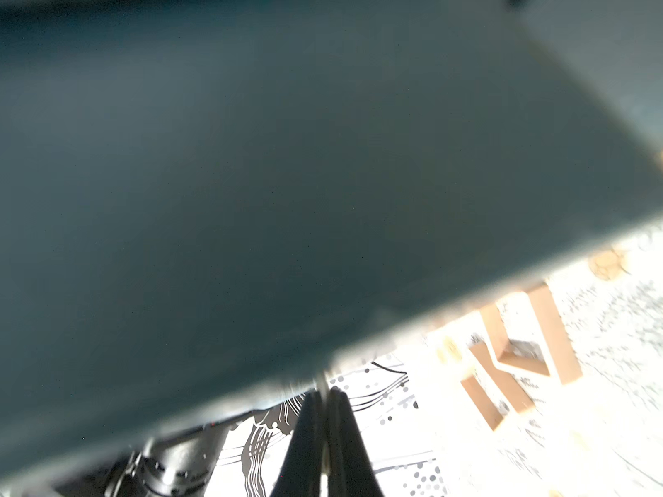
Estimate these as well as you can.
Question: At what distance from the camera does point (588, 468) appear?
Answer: 22.7 cm, roughly.

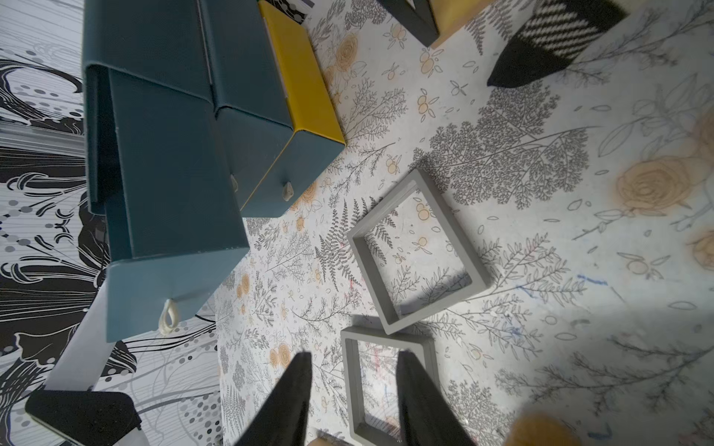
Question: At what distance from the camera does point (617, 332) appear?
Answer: 15.0 cm, roughly.

